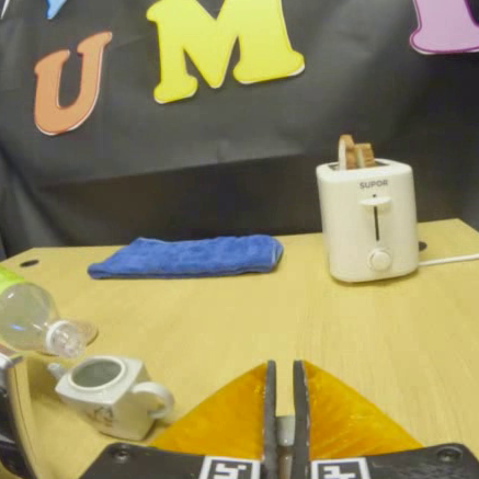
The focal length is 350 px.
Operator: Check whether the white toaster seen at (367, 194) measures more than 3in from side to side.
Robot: yes
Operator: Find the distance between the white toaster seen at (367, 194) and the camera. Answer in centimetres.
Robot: 42.1cm or so.
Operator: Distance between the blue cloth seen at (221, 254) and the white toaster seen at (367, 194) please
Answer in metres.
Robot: They're about 0.286m apart.
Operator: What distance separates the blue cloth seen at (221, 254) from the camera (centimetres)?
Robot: Roughly 58.1cm.
